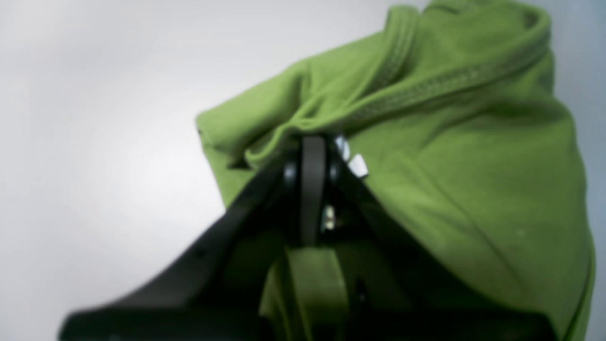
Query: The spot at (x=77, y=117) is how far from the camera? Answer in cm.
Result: Roughly 12.0 centimeters from the viewpoint.
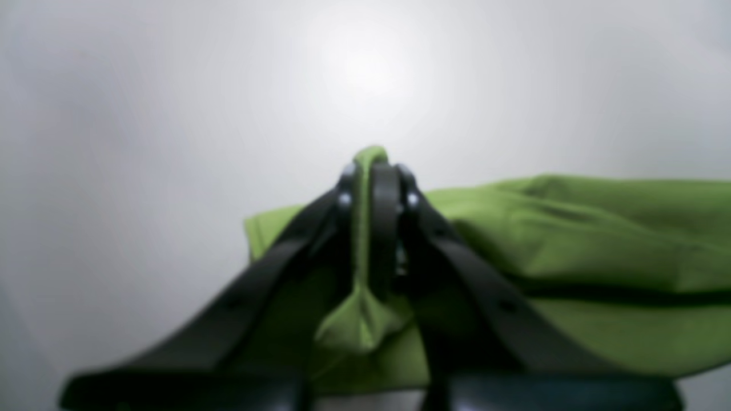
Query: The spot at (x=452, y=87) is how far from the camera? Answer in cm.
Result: Roughly 17.5 centimeters from the viewpoint.
